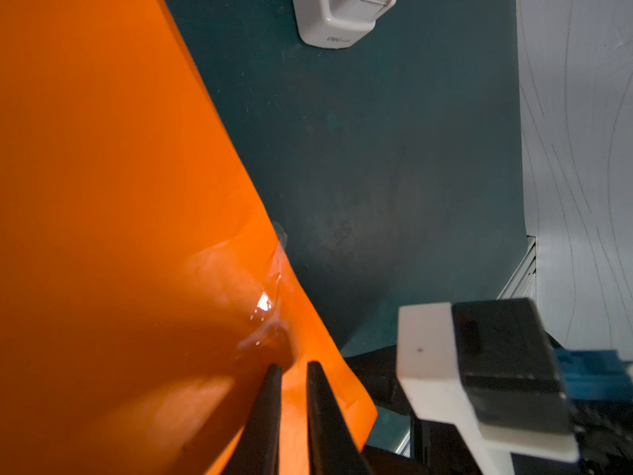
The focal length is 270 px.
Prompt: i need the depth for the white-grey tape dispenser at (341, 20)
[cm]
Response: 14.8

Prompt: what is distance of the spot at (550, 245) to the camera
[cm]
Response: 52.8

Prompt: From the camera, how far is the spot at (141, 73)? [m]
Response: 0.058

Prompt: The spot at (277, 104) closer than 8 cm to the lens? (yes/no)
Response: No.

